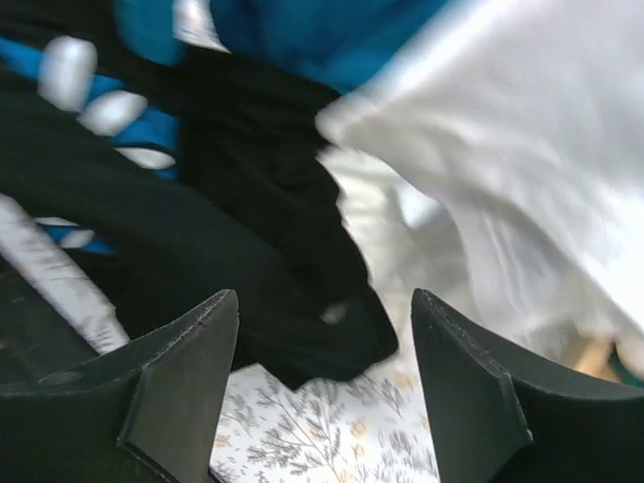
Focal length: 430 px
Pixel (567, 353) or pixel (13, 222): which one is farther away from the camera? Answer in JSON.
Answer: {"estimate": "pixel (13, 222)"}
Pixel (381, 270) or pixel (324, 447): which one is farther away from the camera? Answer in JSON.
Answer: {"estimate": "pixel (381, 270)"}
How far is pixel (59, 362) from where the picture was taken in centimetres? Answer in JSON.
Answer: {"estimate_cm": 43.8}
